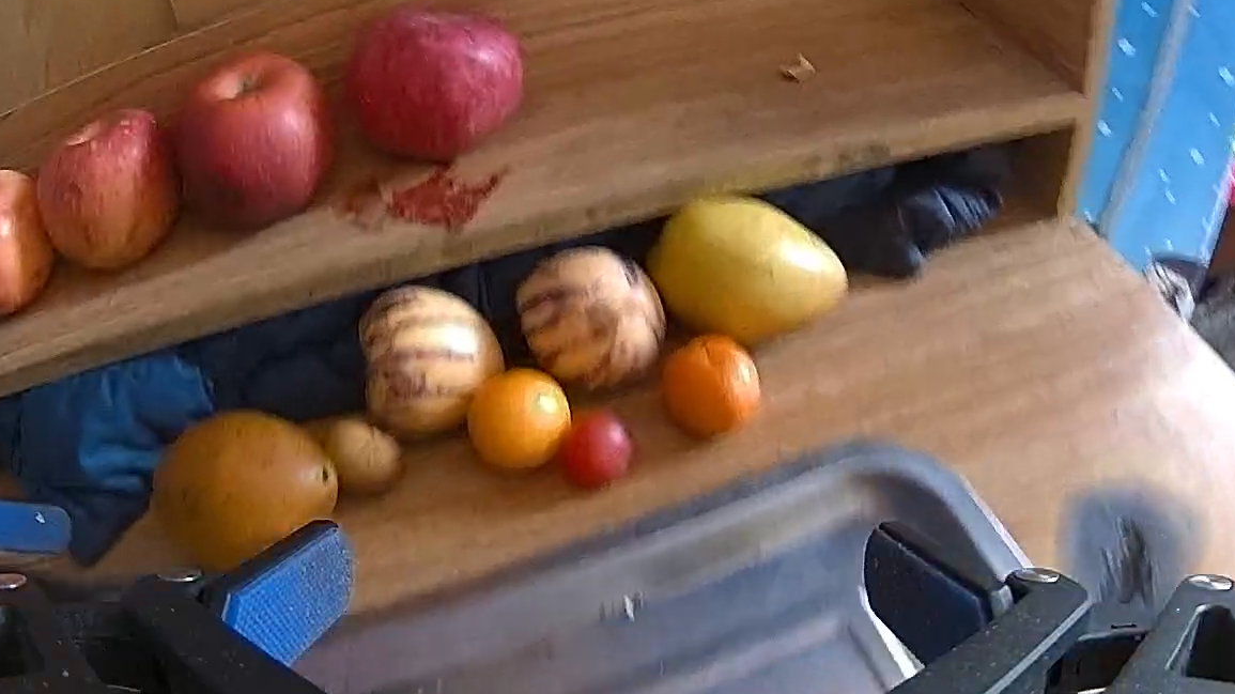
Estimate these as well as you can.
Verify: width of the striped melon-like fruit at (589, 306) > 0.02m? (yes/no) yes
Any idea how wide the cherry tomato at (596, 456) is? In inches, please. In reality, the cherry tomato at (596, 456) is 1.0in wide.
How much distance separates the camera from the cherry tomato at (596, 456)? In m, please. Looking through the camera, the cherry tomato at (596, 456) is about 0.265m away.
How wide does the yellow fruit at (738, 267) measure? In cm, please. The true width of the yellow fruit at (738, 267) is 6.3cm.
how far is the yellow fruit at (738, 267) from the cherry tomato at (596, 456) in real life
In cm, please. Measured in 3D, the distance from the cherry tomato at (596, 456) to the yellow fruit at (738, 267) is 8.2cm.
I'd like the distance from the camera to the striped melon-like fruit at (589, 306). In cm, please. The estimated depth of the striped melon-like fruit at (589, 306) from the camera is 27.2cm.
